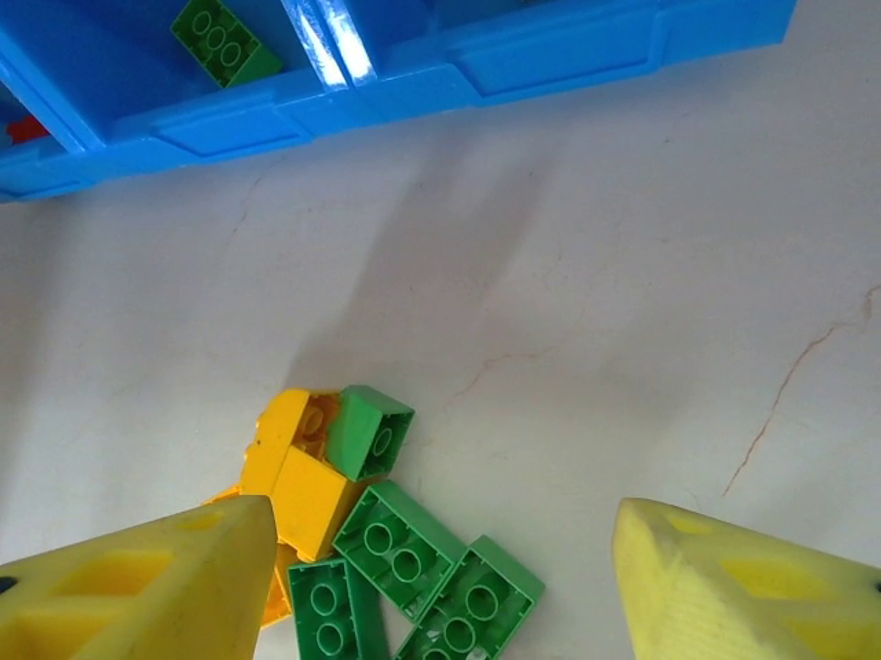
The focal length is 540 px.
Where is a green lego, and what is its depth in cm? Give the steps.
Pixel: (209, 30)
Endpoints: (202, 68), (243, 26)
Size in the image = sqrt((243 - 202)^2 + (68 - 26)^2) = 59 px
True size: about 3.1 cm
Distance = focal length * true size / size in the image = 540 * 3.1 / 59 = 28.4 cm
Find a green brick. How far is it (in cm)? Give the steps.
Pixel: (390, 536)
Endpoints: (355, 509), (440, 585)
Size in the image = sqrt((440 - 355)^2 + (585 - 509)^2) = 114 px
True size: about 4.7 cm
Distance = focal length * true size / size in the image = 540 * 4.7 / 114 = 22.3 cm
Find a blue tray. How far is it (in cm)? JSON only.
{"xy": [127, 106], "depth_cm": 27.6}
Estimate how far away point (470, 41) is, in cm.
19.5
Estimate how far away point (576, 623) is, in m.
0.21
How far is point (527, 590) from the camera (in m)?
0.20
